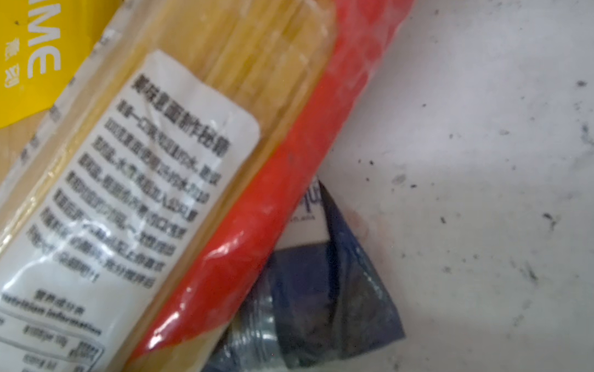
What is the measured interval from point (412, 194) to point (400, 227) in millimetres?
11

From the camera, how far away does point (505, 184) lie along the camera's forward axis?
4.80 inches

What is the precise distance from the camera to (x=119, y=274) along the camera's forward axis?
7.5 cm

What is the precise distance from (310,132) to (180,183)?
30mm

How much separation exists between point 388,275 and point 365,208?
0.022 m

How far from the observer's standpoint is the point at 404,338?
12.1 cm

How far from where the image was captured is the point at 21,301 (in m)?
0.073

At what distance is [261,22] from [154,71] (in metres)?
0.025

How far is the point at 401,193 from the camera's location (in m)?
0.130

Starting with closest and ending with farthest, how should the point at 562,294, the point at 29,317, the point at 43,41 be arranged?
the point at 29,317, the point at 562,294, the point at 43,41

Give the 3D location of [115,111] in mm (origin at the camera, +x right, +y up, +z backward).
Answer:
(-40, 15, -77)

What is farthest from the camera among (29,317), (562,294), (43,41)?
(43,41)

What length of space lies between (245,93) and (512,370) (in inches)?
4.16

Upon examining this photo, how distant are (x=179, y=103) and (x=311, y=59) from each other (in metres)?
0.029

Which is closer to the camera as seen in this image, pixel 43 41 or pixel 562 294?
pixel 562 294

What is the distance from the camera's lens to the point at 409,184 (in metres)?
0.129

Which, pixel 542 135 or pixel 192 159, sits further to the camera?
pixel 542 135

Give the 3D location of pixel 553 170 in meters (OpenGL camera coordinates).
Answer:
(0.077, 0.004, -0.120)

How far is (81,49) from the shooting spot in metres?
0.149

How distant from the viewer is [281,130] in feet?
0.260

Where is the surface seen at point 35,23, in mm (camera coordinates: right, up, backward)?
(-114, 66, -151)

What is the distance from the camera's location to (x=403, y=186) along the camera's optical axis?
0.426ft

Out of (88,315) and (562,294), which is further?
(562,294)
